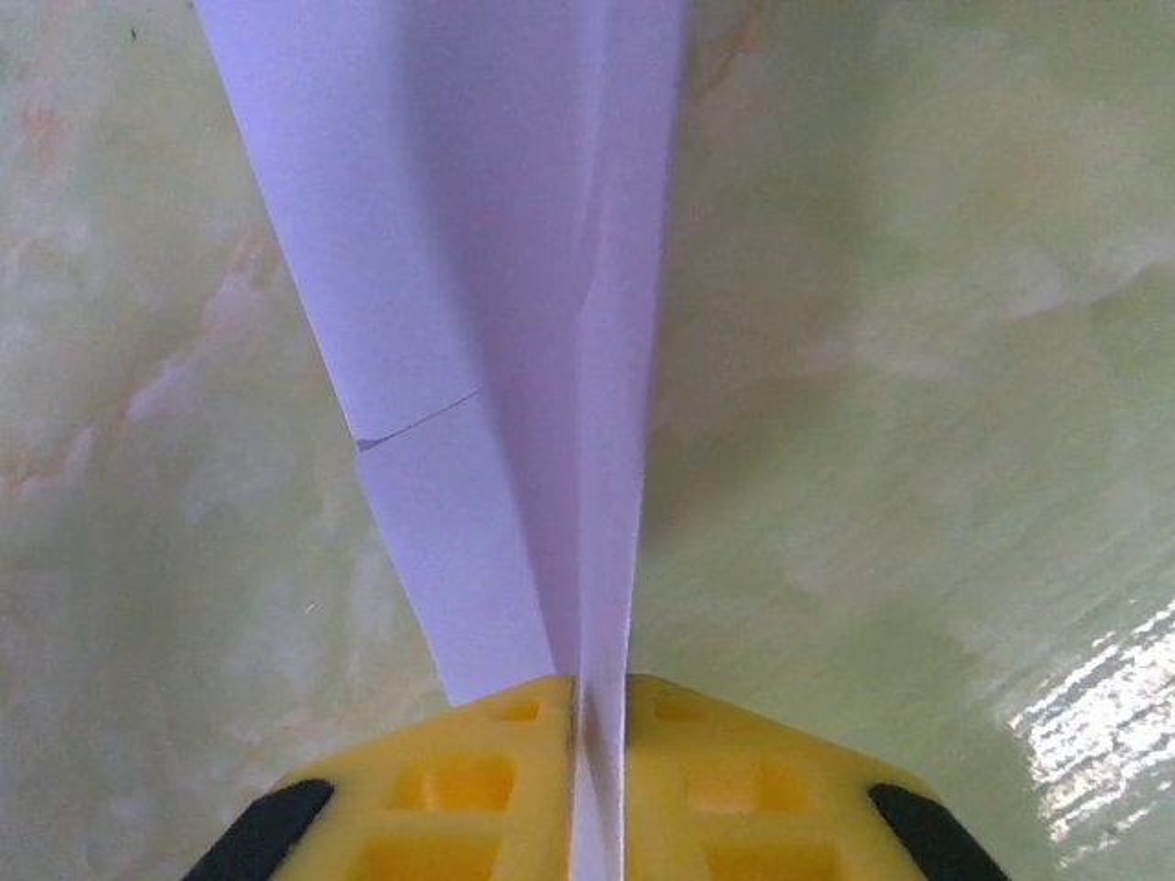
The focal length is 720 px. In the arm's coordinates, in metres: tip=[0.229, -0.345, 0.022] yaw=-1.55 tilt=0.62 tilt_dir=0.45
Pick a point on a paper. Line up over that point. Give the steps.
Paper: pixel (463, 160)
Going straight down, the gripper lands at: (608, 654)
Error right in the picture ~ -0.022 m
Error up in the picture ~ 0.072 m
Picture right, in the arm's axes = (cos(yaw), sin(yaw)) = (cos(-1.55), sin(-1.55)) = (0.021, -1.000)
Picture up, in the arm's axes = (-sin(yaw), cos(yaw)) = (1.000, 0.021)
Move = error right * picture right + error up * picture up = -0.022 * (0.021, -1.000) + 0.072 * (1.000, 0.021) = (0.072, 0.024) m
Goal = tip + move = (0.229, -0.345) + (0.072, 0.024) = (0.301, -0.321) m
Distance to move = sqrt(0.072**2 + 0.024**2) = 0.076 m
Lined up already (within 0.02 m)? 0.076 >= 0.02, so no
